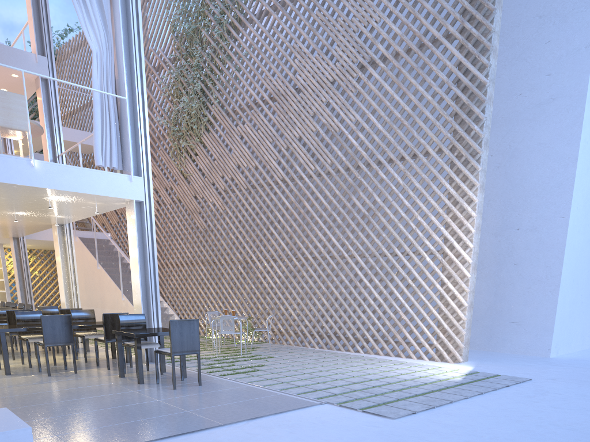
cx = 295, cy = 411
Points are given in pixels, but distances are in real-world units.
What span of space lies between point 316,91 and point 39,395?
3.70 metres

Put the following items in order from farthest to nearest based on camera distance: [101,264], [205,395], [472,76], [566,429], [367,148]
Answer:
[101,264] → [367,148] → [472,76] → [205,395] → [566,429]

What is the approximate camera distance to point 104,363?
12.6 ft

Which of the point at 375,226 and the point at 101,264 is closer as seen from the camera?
the point at 375,226

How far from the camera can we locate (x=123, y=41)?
3.33 metres

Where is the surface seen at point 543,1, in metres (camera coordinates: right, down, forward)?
(2.06, -3.41, 3.94)

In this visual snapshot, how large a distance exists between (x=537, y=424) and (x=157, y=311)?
289 cm

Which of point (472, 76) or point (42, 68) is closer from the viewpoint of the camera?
point (472, 76)

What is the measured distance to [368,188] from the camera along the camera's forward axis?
4190 millimetres

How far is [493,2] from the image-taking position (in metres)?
3.38

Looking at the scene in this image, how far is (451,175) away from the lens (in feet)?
12.1

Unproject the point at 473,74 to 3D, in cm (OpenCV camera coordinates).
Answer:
(133, -251, 353)

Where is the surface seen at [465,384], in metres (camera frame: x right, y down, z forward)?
(1.09, -0.17, 3.05)

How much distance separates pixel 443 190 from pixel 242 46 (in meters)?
2.56

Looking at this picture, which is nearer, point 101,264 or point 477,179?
point 477,179

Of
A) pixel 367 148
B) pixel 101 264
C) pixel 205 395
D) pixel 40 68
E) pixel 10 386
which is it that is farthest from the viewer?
pixel 101 264

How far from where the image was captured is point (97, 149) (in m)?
3.37

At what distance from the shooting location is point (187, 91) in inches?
217

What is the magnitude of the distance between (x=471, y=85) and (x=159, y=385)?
314 cm

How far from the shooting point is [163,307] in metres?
6.42

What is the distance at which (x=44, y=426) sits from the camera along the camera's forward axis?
2.09m

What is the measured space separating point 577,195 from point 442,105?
1.65 metres

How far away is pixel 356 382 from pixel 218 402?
100 centimetres
